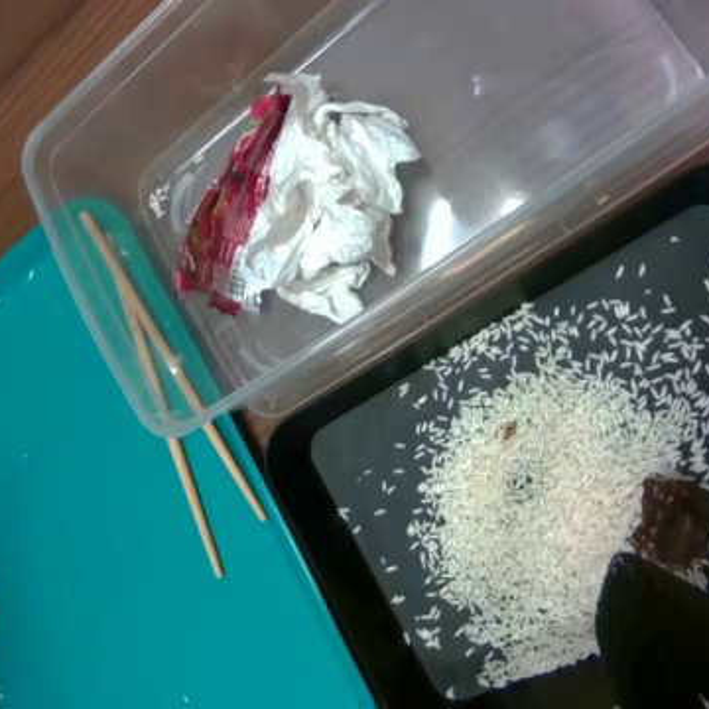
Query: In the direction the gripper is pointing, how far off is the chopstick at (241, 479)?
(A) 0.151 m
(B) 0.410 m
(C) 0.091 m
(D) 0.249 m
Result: (D) 0.249 m
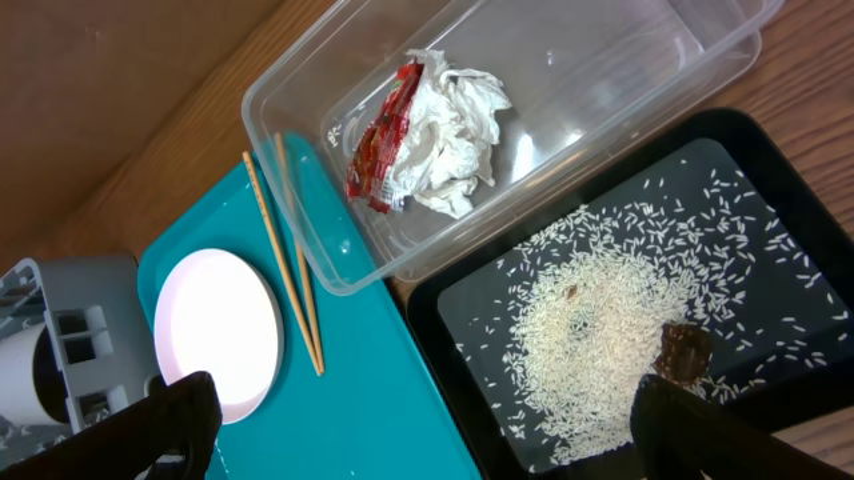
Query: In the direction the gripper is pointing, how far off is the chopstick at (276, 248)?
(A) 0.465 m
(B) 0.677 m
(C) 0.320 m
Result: (C) 0.320 m
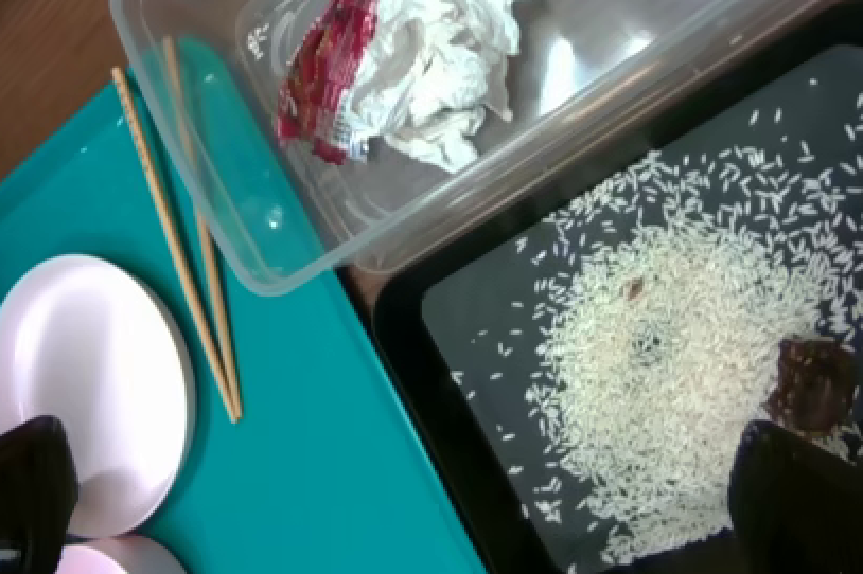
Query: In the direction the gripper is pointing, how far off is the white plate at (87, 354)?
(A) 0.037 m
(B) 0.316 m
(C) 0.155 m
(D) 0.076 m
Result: (B) 0.316 m
